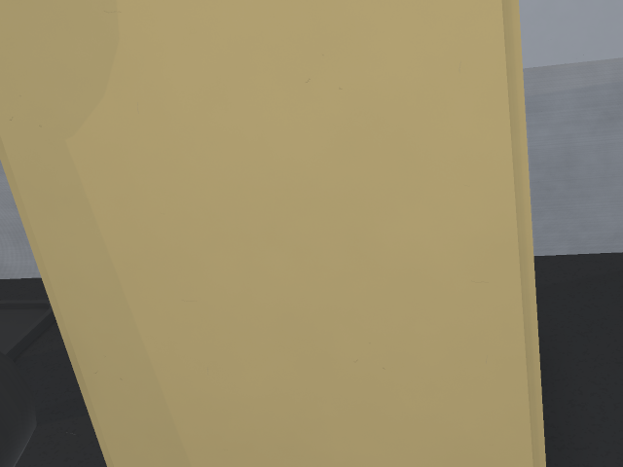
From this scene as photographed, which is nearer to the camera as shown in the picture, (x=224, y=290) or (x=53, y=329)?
(x=224, y=290)

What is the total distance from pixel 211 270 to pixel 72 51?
5.17 inches

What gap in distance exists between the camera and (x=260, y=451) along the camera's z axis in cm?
46.4

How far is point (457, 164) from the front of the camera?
367mm

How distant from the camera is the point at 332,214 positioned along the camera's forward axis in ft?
1.28

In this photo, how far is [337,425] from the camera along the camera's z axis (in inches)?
17.54

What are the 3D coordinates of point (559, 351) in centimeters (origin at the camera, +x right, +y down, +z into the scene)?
(19.3, 9.2, 60.4)

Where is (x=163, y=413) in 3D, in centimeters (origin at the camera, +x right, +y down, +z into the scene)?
(-8.9, 10.8, 46.4)

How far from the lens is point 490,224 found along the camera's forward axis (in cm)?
37.7

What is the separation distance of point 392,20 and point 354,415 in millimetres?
221

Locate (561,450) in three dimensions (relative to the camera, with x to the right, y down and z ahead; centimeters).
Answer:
(16.3, 14.2, 50.5)

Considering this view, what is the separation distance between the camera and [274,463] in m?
0.47

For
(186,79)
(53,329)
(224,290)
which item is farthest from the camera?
(53,329)

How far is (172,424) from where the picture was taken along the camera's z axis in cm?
46.7

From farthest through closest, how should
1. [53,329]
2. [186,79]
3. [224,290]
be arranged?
[53,329] > [224,290] > [186,79]

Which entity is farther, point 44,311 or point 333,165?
point 44,311

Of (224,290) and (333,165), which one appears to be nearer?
(333,165)

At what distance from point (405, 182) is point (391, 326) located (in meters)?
0.08

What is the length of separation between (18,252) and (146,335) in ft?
3.15

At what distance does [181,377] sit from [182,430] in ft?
0.13

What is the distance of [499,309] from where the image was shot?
39.6 centimetres

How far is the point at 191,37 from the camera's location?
1.189ft

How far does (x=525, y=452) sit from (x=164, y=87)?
277 millimetres
